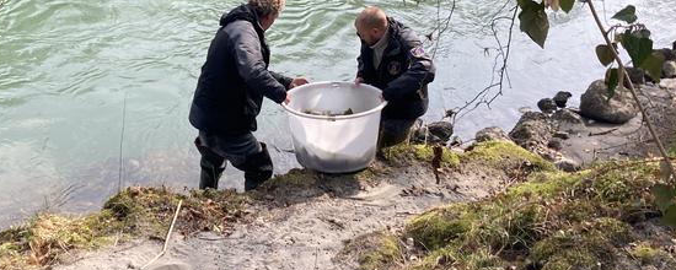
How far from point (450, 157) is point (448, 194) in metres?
0.59

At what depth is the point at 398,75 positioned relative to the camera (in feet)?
21.9

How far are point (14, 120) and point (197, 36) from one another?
2824 mm

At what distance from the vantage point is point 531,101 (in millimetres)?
10701

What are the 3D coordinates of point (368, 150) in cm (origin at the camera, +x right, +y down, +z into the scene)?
(22, 12, 662)

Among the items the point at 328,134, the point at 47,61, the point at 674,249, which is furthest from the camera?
the point at 47,61

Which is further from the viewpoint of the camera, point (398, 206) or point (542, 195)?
point (398, 206)

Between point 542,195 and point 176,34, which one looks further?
point 176,34

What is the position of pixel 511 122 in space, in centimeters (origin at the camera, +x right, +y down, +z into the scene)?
(197, -15, 1021)

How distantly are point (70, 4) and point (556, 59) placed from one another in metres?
6.61

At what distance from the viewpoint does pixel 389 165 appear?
275 inches

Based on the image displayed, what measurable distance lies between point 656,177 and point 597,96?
5318 mm

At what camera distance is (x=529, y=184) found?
583 cm

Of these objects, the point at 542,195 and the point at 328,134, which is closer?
the point at 542,195

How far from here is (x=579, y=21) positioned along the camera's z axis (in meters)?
12.7

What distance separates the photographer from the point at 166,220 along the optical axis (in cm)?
574

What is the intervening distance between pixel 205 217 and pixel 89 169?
11.5ft

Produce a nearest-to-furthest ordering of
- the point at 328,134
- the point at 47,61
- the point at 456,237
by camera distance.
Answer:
the point at 456,237 → the point at 328,134 → the point at 47,61

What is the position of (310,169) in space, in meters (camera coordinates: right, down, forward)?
(-0.22, 0.27, 6.72)

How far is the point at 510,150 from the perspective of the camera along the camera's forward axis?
24.9 feet

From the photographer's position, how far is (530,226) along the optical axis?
4.66 metres

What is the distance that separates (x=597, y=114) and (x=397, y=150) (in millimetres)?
3580

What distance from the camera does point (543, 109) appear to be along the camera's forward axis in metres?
10.3
